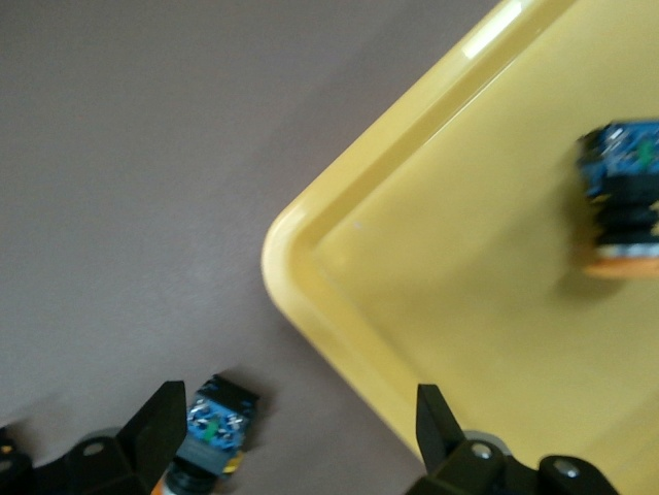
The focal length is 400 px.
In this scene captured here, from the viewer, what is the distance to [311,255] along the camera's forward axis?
230 mm

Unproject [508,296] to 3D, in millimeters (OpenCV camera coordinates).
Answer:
(101, 27, 227)

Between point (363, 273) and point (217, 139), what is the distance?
0.384 ft

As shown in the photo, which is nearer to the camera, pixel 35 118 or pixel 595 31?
pixel 595 31

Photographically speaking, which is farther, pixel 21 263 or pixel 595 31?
pixel 21 263

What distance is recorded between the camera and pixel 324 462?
24.6 cm

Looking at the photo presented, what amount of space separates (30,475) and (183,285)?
0.487 feet

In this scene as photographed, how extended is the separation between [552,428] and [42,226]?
0.334 metres

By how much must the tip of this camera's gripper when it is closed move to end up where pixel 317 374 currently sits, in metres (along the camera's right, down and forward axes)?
(0.002, 0.017, 0.079)

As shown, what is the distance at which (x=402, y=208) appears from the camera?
0.748ft

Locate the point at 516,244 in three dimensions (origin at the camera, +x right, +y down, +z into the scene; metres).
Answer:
(0.104, -0.002, 0.225)

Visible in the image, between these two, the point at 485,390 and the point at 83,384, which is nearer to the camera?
the point at 485,390

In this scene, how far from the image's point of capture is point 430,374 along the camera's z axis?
234mm

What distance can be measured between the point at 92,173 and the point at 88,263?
2.20 inches

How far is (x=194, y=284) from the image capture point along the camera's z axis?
24.4cm

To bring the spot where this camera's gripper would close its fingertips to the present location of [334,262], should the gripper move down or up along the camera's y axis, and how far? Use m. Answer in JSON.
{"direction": "up", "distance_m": 0.052}

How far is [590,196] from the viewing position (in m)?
0.206

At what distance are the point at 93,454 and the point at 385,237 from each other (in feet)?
0.554

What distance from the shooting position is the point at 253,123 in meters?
0.233

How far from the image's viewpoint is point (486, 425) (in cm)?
23.4

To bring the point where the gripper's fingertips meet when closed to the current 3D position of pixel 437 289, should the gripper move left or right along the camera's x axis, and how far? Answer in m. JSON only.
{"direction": "right", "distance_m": 0.071}

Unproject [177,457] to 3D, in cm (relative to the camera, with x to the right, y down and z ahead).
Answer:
(-8.9, 12.0, 22.7)

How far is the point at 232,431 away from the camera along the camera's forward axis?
0.222 m

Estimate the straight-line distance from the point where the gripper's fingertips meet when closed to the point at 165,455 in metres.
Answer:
0.056

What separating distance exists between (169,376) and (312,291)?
0.374ft
